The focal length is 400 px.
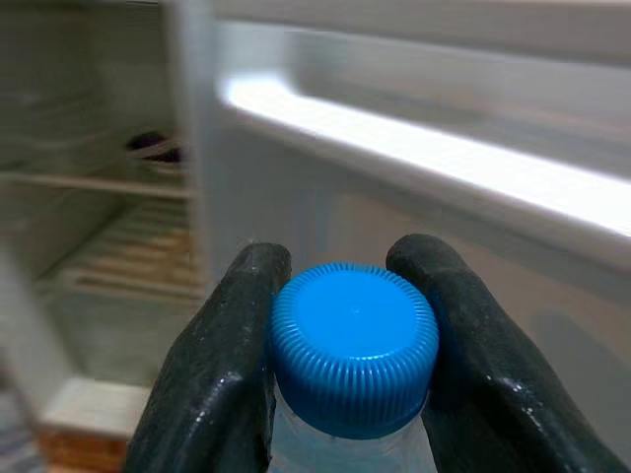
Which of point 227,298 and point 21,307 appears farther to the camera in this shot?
point 21,307

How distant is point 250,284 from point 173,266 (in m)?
0.585

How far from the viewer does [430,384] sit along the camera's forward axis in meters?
0.069

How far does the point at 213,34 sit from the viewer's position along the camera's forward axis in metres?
0.183

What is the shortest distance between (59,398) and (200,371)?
0.788 m

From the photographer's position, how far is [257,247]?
0.085 m

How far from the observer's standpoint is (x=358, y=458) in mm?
71

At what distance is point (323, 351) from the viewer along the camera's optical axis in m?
0.063

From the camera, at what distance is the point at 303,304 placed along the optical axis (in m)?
0.071

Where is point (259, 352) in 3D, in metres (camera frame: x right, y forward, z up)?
(-0.008, 0.061, -0.018)

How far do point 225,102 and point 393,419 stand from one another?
0.168m

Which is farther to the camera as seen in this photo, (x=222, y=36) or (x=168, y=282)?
(x=168, y=282)

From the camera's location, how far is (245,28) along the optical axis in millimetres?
180

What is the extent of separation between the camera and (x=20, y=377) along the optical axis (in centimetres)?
60.5

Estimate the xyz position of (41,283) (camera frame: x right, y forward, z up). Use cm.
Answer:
(-41.1, 60.4, -8.0)

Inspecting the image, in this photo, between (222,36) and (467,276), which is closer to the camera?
(467,276)

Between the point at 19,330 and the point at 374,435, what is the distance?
69.2 centimetres

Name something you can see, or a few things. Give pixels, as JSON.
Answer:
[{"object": "blue-capped water bottle", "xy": [354, 348]}]
